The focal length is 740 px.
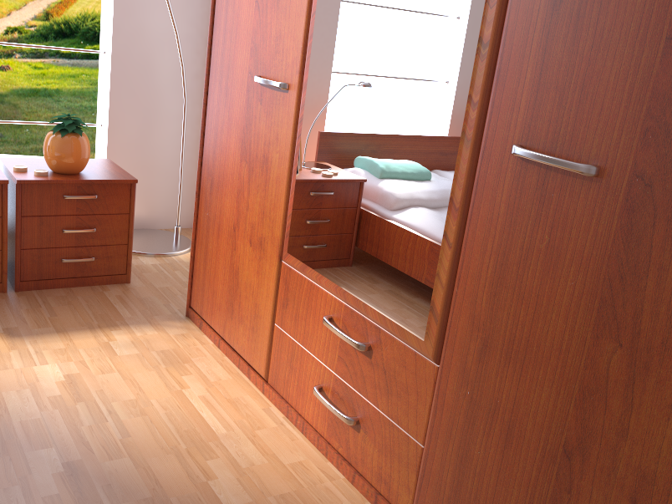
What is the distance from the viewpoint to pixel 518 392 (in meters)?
1.38

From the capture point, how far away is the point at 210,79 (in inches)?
95.4

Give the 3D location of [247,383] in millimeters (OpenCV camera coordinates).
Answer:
(-271, 403, 2273)

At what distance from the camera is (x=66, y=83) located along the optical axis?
498 cm

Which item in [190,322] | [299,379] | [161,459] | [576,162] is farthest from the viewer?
[190,322]

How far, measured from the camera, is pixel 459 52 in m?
1.45

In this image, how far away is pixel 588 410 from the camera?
125cm

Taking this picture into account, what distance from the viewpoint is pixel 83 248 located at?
2.79m

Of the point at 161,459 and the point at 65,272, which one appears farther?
the point at 65,272

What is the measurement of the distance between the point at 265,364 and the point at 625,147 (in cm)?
132

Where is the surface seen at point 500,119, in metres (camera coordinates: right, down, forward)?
(0.30, -0.24, 1.38)

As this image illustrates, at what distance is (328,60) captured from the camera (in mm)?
1828

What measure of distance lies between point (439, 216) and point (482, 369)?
0.32 m

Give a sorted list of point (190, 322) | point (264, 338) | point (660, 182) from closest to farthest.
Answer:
point (660, 182) < point (264, 338) < point (190, 322)

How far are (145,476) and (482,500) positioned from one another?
0.80 m

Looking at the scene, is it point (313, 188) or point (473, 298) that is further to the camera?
point (313, 188)

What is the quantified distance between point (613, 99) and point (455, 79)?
1.18ft

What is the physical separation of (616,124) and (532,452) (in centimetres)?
60

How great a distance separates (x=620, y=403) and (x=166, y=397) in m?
1.33

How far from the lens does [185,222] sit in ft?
12.3

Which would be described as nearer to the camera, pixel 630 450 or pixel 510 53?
pixel 630 450

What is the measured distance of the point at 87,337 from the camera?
242 centimetres

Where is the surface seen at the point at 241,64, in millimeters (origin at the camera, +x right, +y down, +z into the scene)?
(-288, -568, 2231)
